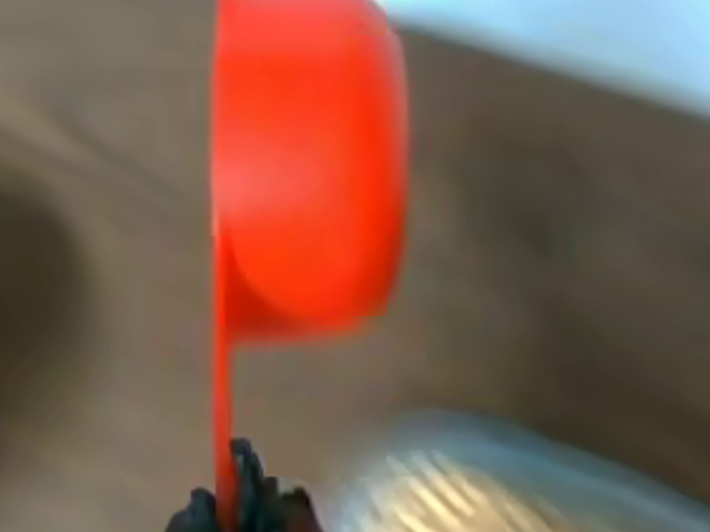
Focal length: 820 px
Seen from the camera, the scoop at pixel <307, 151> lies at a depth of 11 cm.
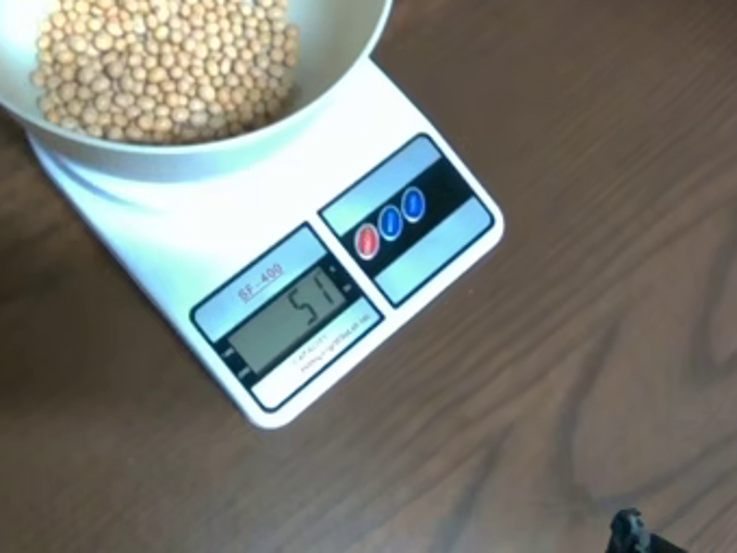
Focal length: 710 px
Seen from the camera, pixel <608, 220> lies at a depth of 37 cm.
